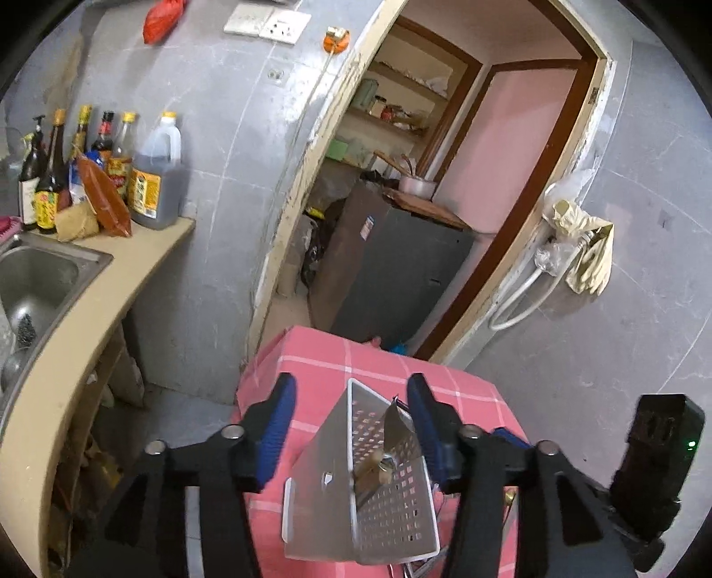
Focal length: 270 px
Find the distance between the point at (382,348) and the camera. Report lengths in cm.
Approx. 147.5 centimetres

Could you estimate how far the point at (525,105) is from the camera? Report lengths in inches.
Approx. 35.7 inches

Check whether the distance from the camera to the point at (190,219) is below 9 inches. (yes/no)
No

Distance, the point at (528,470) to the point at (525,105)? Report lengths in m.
Approx. 1.639 metres

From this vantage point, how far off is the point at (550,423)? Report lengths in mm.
Approx. 634 millimetres

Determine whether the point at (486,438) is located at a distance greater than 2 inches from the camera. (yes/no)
Yes

